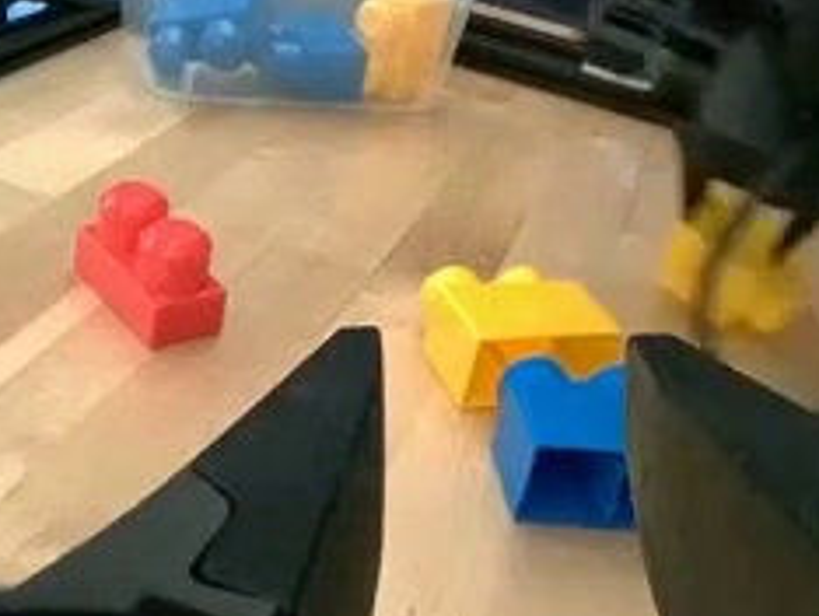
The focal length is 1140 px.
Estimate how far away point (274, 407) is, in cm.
8.6
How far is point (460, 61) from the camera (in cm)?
78.7
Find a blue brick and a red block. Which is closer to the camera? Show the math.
Blue brick: pixel (561, 421), depth ≈ 36.7 cm
Red block: pixel (141, 250), depth ≈ 41.9 cm
Compare the depths: 36.7 < 41.9
Closer: blue brick
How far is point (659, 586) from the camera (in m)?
0.094
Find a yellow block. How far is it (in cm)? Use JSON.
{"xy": [530, 316], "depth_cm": 42.1}
